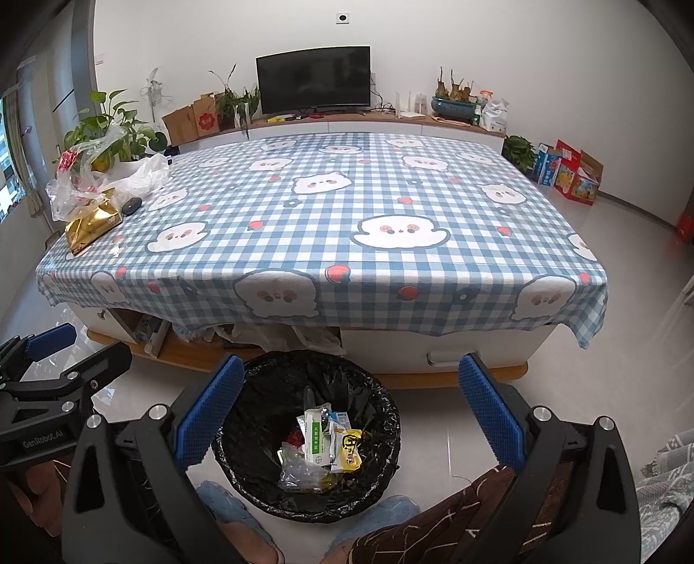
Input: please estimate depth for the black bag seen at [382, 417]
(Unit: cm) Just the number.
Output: 36.1
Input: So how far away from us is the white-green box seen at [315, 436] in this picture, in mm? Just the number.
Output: 426
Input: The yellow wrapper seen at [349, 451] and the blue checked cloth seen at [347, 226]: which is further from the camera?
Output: yellow wrapper
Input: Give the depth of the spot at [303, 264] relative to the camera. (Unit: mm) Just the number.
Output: 291
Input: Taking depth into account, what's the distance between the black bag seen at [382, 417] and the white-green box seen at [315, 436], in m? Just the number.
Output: 0.153
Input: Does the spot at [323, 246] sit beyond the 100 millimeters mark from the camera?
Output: yes
